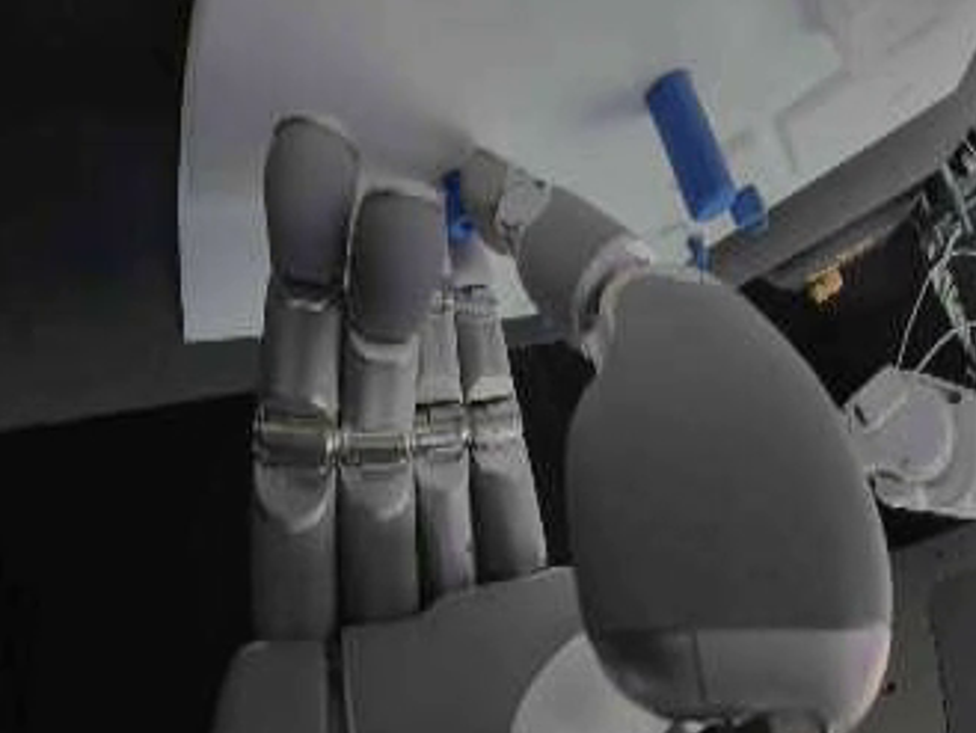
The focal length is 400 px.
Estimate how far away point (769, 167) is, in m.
0.230
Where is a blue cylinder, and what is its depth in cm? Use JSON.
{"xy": [686, 135], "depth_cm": 10.8}
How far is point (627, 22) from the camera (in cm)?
9.9
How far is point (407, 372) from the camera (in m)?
0.085
